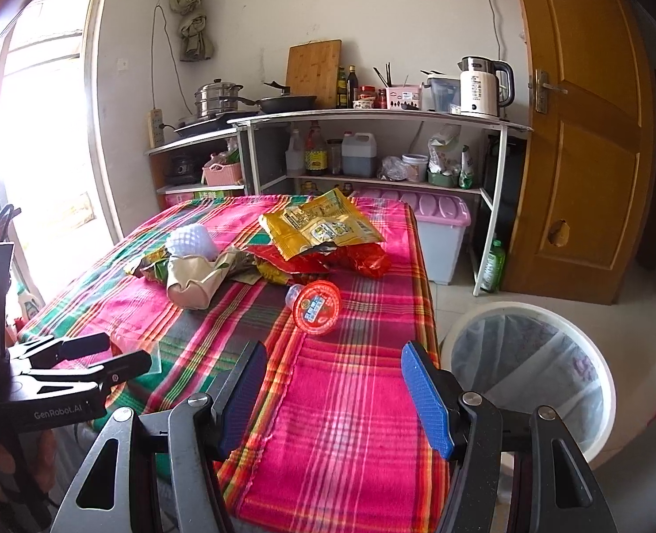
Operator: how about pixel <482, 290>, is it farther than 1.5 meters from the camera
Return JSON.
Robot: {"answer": false}
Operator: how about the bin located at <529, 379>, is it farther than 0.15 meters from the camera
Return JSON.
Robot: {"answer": true}
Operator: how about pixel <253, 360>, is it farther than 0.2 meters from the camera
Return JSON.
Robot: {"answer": false}
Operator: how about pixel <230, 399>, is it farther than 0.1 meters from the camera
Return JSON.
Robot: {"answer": false}
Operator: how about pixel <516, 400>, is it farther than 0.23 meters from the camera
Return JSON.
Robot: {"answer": true}
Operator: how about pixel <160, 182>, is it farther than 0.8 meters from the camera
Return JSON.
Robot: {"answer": true}
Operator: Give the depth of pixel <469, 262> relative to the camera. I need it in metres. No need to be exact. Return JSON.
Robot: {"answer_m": 1.26}
